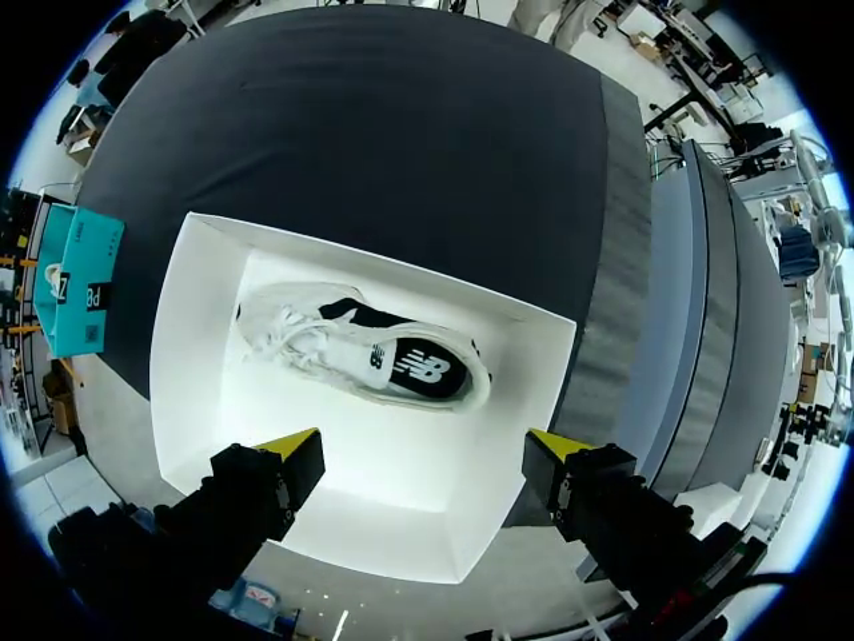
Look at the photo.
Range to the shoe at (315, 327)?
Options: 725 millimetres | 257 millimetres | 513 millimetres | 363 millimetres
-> 257 millimetres
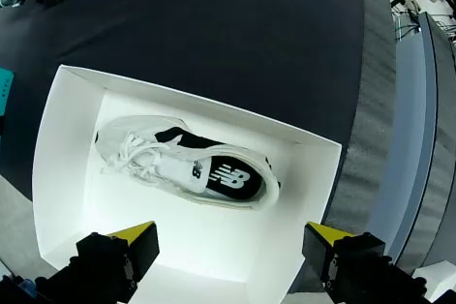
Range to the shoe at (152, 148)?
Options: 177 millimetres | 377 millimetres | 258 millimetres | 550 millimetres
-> 258 millimetres
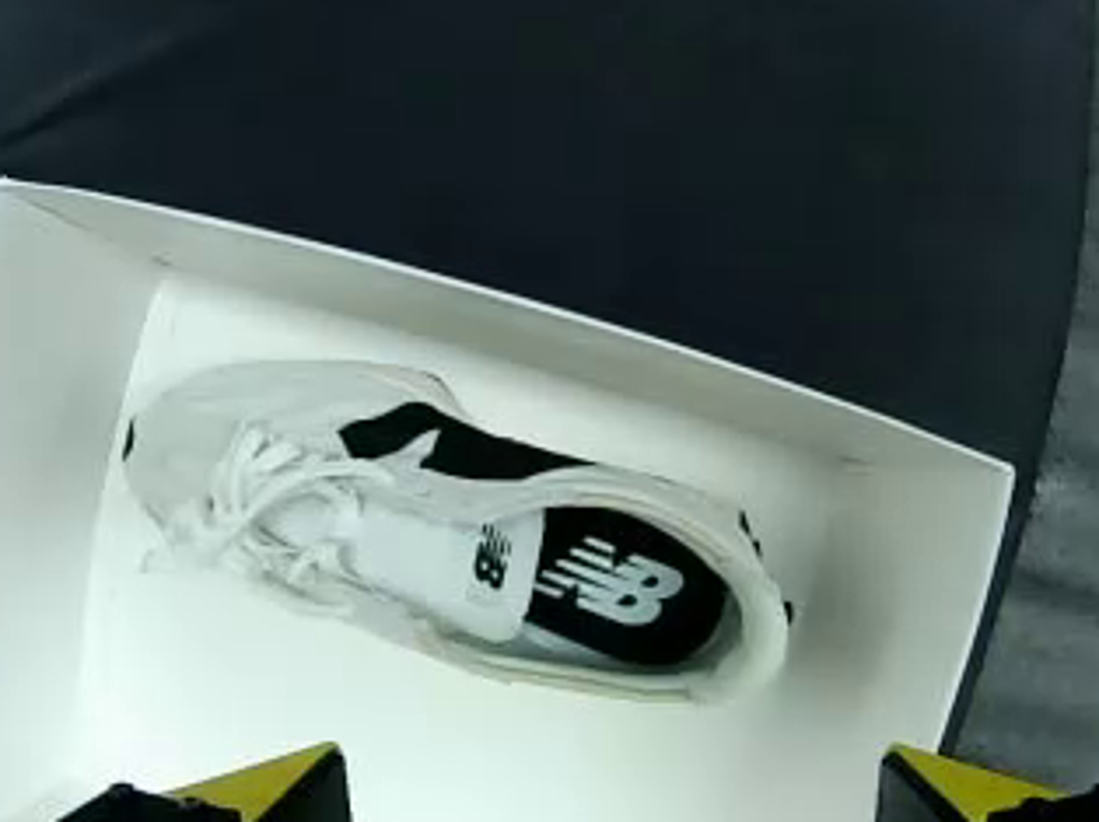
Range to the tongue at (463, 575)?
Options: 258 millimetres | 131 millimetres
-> 258 millimetres
